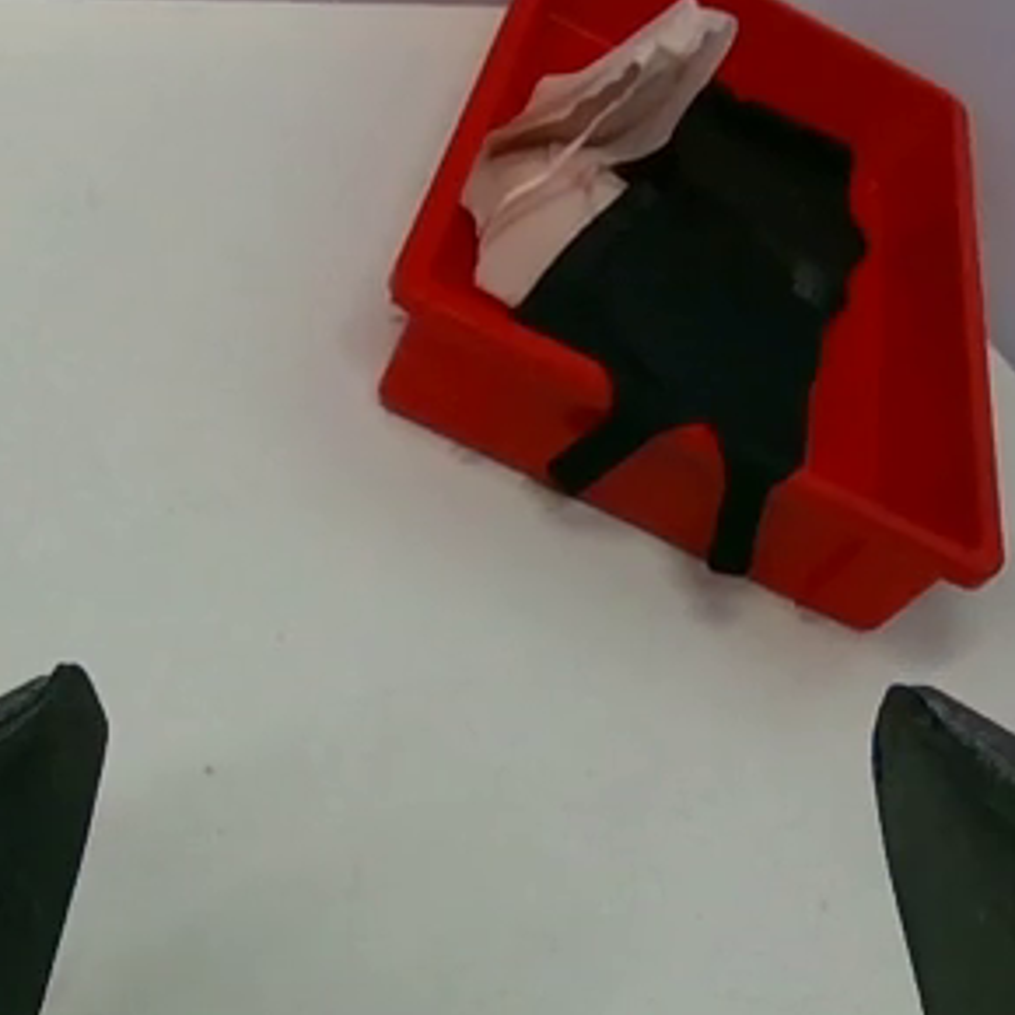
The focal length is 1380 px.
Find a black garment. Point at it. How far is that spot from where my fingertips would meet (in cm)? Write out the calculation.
Where the fingertips would meet: pixel (482, 707), depth: about 14.9 cm
Black garment: pixel (701, 288), depth: about 68.9 cm
Forward = object depth - fingertip depth = 68.9 - 14.9 = 54.0 cm
Right of the fingertips: about 8.9 cm
Down from the fingertips: about -14.6 cm
Straight-line distance = sqrt(forward^2 + right^2 + down^2) = sqrt(54.0^2 + 8.9^2 + (-14.6)^2) = 56.6 cm
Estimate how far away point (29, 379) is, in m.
0.529
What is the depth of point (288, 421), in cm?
57.4
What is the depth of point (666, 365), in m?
0.645
